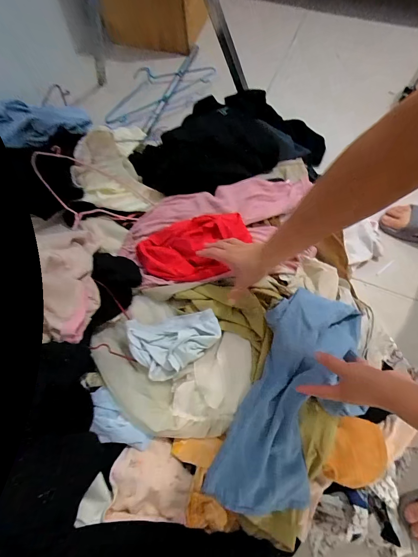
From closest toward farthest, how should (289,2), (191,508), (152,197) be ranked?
(191,508) → (152,197) → (289,2)

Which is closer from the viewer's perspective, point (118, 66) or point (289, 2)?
point (118, 66)

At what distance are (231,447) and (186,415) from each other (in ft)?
0.310

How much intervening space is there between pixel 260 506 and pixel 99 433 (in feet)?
1.041

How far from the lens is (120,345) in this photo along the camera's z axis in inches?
24.21

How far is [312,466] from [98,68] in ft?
4.410

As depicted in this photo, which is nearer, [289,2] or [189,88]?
[189,88]

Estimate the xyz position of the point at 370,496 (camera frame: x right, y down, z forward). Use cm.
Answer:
(32.5, 43.8, 57.1)

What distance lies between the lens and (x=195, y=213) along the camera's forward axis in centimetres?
68.1

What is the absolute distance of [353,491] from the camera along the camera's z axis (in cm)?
56.6

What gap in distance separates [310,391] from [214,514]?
11.11 inches

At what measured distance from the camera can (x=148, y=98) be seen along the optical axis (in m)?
1.092

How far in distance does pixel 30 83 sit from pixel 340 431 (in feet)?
4.847

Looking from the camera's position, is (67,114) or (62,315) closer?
(62,315)

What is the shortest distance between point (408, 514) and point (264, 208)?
707mm

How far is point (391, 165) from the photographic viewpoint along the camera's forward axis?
0.919 feet

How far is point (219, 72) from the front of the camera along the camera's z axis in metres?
1.085

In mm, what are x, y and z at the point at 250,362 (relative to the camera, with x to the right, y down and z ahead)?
(80, 161, 544)

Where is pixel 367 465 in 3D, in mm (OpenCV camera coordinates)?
(302, 356, 541)

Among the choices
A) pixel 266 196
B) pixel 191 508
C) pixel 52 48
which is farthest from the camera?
pixel 52 48

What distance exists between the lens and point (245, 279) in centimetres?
47.9

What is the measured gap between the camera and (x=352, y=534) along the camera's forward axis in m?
0.536

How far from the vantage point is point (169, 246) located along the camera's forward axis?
64.6 cm
